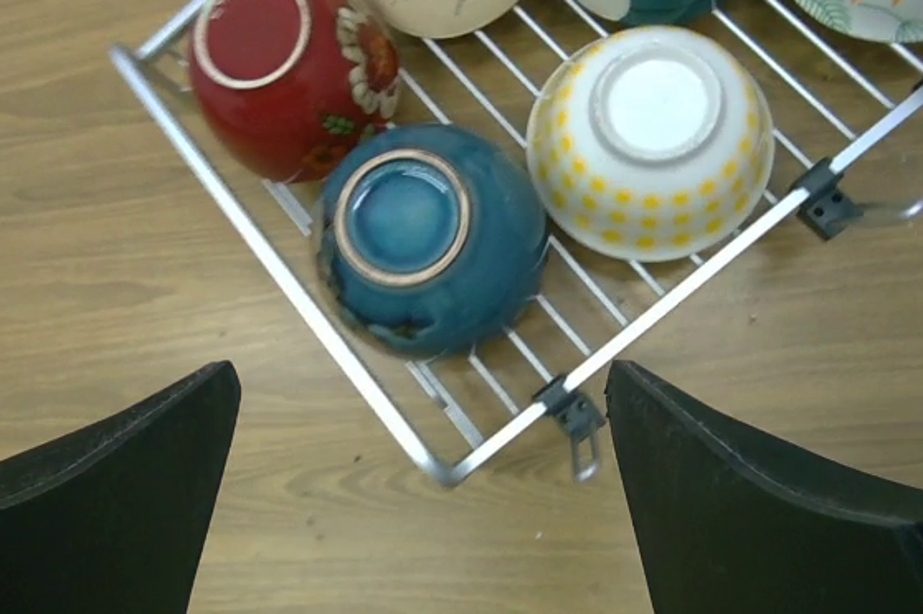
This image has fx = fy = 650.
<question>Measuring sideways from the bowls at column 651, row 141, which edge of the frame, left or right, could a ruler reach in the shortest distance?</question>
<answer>right</answer>
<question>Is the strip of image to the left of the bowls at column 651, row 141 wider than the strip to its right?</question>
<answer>yes</answer>
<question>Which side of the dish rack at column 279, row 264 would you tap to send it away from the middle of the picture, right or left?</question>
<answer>right</answer>
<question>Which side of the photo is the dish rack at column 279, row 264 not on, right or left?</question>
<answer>right</answer>
